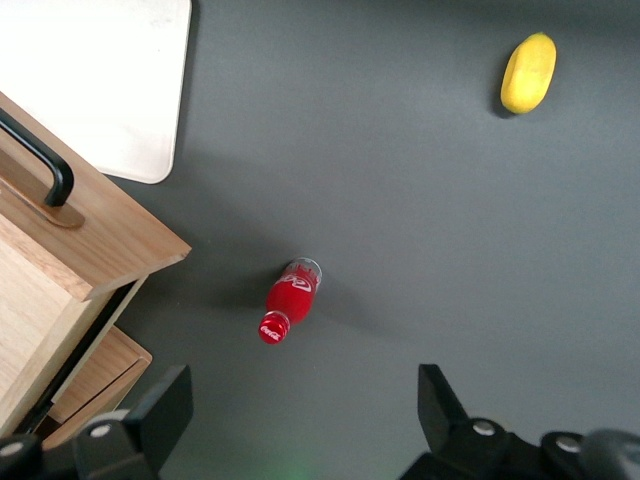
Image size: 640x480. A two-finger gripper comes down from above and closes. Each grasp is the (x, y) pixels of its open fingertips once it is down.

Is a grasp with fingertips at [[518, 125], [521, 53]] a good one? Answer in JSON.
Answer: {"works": false, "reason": "finger_hits_object"}

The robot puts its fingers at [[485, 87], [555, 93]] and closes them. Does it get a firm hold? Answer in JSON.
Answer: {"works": true}

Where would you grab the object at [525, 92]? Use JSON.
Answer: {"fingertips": [[505, 47], [543, 102]]}

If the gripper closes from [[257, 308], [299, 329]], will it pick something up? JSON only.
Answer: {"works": true}

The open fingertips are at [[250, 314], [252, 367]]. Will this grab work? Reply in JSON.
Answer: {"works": false, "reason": "slips"}

